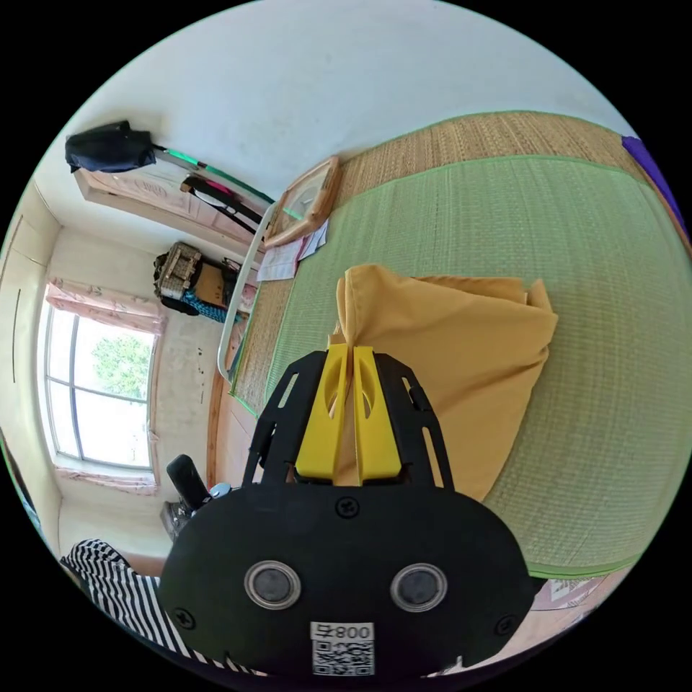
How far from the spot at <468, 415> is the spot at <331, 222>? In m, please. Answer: Approximately 0.609m.
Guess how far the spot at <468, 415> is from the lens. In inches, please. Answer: Approximately 8.5in.
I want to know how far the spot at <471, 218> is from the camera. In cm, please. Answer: Approximately 27.4cm.
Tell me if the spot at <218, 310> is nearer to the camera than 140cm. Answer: No.
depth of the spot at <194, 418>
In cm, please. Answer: Approximately 214.9cm.
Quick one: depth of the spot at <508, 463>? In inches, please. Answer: Approximately 7.3in.
